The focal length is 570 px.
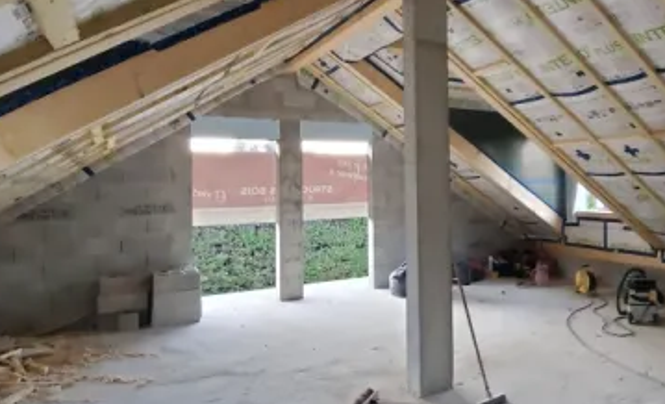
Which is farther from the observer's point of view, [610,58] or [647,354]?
[647,354]

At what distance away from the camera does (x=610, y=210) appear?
5765mm

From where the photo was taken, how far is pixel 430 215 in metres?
3.60

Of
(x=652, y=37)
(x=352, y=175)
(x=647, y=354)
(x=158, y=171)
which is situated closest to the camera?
(x=652, y=37)

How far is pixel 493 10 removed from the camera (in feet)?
11.9

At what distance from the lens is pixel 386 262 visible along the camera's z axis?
7.61m

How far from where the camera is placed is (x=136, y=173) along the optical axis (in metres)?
6.43

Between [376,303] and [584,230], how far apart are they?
2735 mm

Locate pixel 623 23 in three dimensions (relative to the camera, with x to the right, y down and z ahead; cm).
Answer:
(167, -103, 303)

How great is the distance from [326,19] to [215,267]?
6426mm

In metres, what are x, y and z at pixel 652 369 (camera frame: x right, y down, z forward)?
(2.40, 1.26, 4.01)

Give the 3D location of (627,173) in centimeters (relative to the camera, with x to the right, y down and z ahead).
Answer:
(256, -25, 462)

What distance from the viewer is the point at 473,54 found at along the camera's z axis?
4.32 meters

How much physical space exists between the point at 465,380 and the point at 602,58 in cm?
238

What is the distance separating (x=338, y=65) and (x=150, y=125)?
1886 millimetres

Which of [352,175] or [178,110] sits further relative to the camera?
[352,175]

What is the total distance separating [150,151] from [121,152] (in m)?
0.53

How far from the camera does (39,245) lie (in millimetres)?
6096

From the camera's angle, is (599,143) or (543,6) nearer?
(543,6)

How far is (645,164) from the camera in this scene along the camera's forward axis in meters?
4.34

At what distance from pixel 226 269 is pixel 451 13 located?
670 centimetres

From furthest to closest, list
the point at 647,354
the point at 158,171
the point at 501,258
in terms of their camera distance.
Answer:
the point at 501,258 > the point at 158,171 > the point at 647,354

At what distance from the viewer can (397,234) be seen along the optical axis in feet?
25.1
